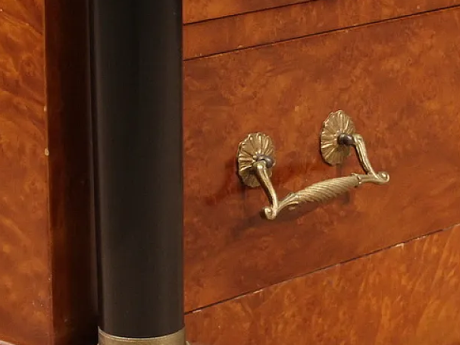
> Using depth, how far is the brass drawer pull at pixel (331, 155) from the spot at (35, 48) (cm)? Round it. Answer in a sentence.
As the crow flies, the brass drawer pull at pixel (331, 155) to the spot at (35, 48) is 36 centimeters.
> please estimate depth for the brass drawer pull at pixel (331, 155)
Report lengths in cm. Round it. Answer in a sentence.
The camera sees the brass drawer pull at pixel (331, 155) at a depth of 260 centimeters.
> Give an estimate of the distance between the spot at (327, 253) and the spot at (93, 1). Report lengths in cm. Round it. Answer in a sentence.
A string stretched from the spot at (327, 253) to the spot at (93, 1) would measure 43 centimeters.
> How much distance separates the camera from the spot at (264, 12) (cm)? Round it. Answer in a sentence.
The spot at (264, 12) appears at a camera distance of 250 centimeters.
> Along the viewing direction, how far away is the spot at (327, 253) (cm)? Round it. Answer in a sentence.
Measured from the camera, the spot at (327, 253) is 263 centimeters away.
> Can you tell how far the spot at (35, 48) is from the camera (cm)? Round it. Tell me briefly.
The camera depth at the spot at (35, 48) is 235 centimeters.
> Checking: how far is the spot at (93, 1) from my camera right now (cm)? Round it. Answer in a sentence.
Seen from the camera, the spot at (93, 1) lies at a depth of 231 centimeters.
